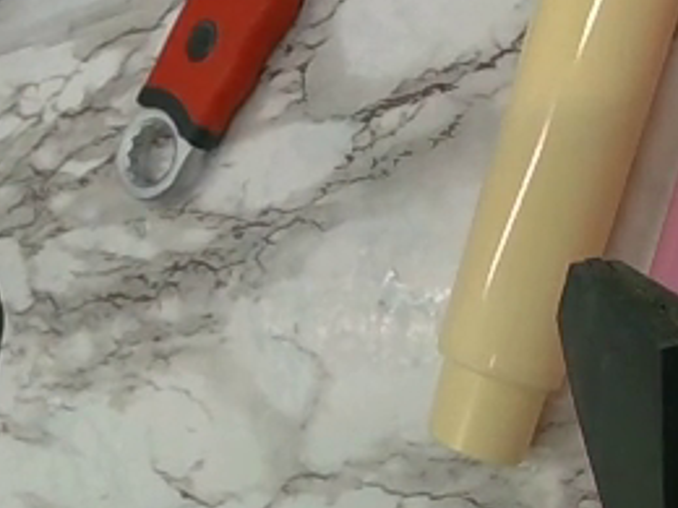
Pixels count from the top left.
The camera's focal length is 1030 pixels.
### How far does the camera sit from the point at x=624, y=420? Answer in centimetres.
roughly 12.5 cm

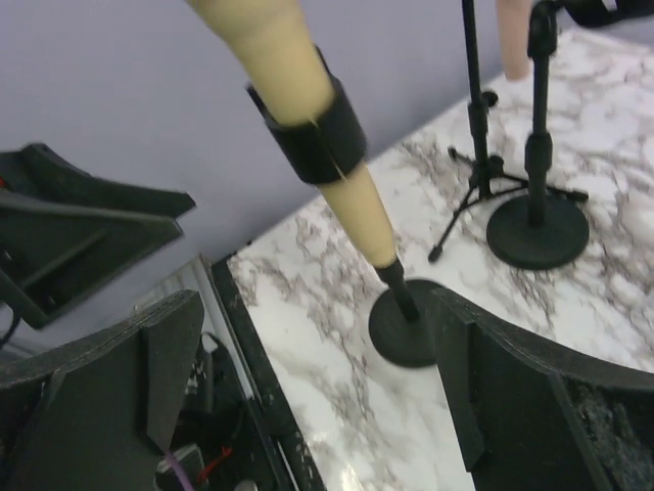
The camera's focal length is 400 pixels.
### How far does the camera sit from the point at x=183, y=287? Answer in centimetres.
roughly 64.8 cm

